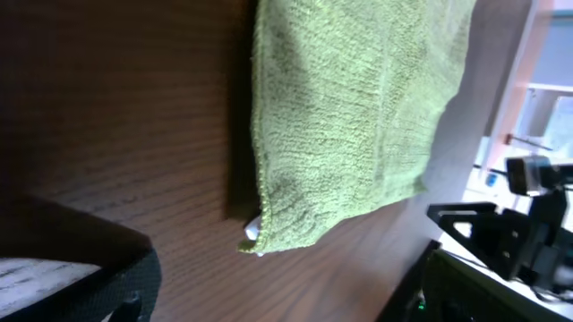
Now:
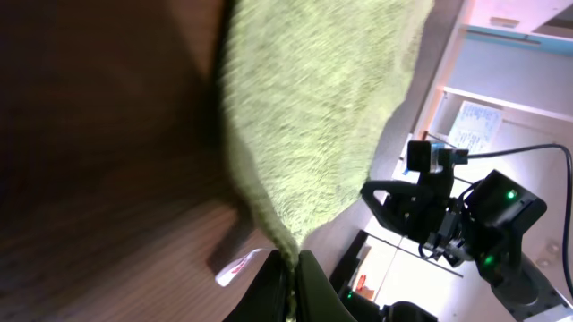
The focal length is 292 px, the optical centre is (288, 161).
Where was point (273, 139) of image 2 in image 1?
[301, 119]
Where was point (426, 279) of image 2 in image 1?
hidden
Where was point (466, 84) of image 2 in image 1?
[559, 77]
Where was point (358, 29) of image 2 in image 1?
[379, 22]
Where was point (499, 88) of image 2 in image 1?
out of view
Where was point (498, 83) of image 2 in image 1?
out of view
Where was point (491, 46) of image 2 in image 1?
out of view
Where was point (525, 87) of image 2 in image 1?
out of view
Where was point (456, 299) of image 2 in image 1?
out of view
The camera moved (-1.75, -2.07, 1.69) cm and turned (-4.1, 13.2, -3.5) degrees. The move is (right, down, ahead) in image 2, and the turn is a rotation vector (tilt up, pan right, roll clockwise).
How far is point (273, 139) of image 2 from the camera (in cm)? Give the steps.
Match in image 1: (301, 119)
Lens distortion: small
Corrected for the turn = (301, 119) rotated by (4.1, -13.2, 3.5) degrees = (236, 95)
Disparity in y = 95 - 139 = -44 px
Pixels from centre = 95 - 161 = -66 px
Depth = (focal length × move down - pixels from centre × move ahead) / disparity = (292 × (-2.07) - (-66) × 1.69) / (-44) = (-604.44 - (-111.54)) / (-44) = -492.9 / (-44) = 11.2 cm
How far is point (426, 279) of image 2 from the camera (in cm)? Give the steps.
Match in image 1: hidden, so can't triangulate
Estimated depth ≈ 286.6 cm
